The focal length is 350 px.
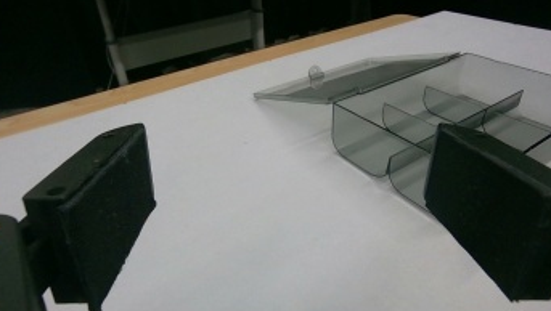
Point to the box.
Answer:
[471, 111]

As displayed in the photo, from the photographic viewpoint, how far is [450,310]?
184 mm

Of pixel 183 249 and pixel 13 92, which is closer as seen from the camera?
pixel 183 249

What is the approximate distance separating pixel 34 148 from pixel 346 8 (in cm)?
221.3

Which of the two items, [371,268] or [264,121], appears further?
[264,121]

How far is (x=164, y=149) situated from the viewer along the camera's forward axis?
322mm

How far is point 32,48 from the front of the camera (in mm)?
1619

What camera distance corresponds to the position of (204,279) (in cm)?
20.4

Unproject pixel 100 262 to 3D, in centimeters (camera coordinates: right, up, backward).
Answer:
(-3.8, -2.3, -7.3)

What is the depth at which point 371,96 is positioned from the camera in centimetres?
31.1

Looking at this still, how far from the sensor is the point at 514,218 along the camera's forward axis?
0.08 metres

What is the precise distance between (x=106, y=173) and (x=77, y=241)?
0.02 m

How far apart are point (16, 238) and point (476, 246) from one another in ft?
0.34

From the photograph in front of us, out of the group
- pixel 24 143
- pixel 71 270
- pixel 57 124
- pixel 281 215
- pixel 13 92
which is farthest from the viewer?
pixel 13 92

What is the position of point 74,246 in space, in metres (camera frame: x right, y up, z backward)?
(-0.038, -0.017, -0.065)

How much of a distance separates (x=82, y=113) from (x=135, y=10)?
5.804ft

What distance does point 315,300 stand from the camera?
7.52 inches

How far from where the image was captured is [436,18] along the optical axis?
2.171ft
